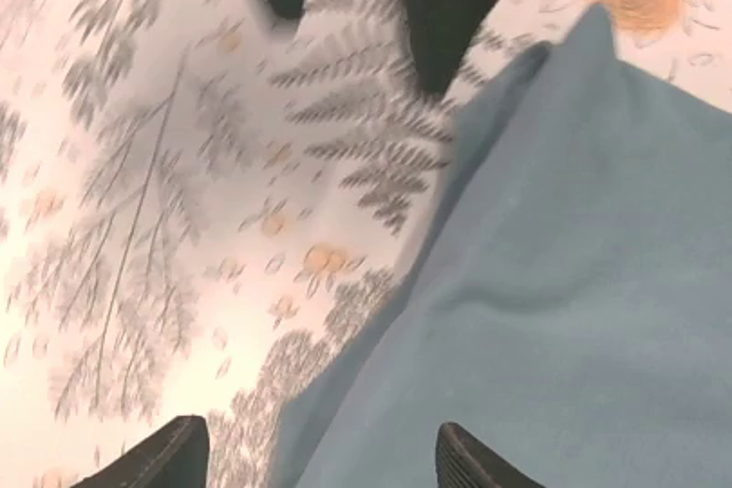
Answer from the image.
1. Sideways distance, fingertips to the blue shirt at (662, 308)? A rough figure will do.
13 centimeters right
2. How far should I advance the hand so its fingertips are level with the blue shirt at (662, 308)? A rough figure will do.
11 centimeters
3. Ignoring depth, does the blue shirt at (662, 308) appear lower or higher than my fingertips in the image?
higher
